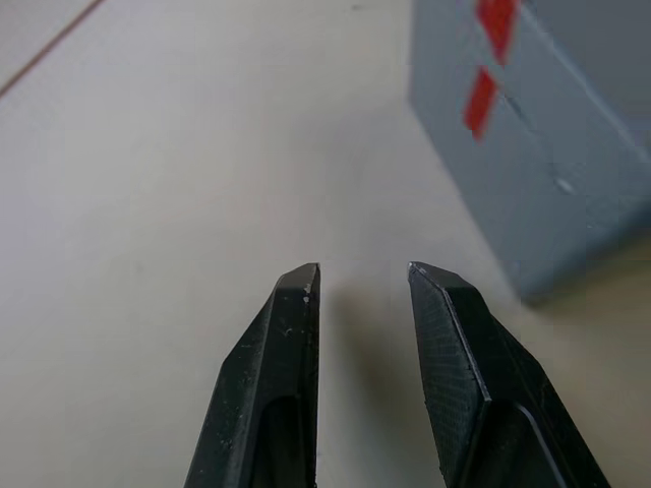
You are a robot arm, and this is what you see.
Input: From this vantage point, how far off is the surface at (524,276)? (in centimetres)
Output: Somewhere near 9.5 centimetres.
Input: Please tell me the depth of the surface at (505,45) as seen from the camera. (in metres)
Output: 0.075 metres.
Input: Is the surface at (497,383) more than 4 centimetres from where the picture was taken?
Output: Yes.
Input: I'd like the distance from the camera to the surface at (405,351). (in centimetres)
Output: It's roughly 9.7 centimetres from the lens.
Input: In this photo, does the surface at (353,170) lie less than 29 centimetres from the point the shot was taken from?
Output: Yes.
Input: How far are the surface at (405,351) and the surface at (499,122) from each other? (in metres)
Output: It comes to 0.056 metres.
